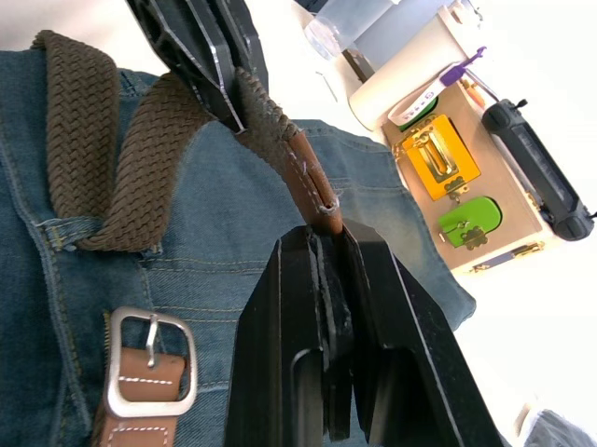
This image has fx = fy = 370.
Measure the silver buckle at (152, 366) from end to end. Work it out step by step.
Physical span ≈ 4.3 cm
Edges: (149, 416), (156, 313)
Span in pixels = √((156 - 149)² + (416 - 313)²) = 103 px
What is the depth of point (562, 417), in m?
0.464
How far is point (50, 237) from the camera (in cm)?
15.1
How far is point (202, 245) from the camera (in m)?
0.226
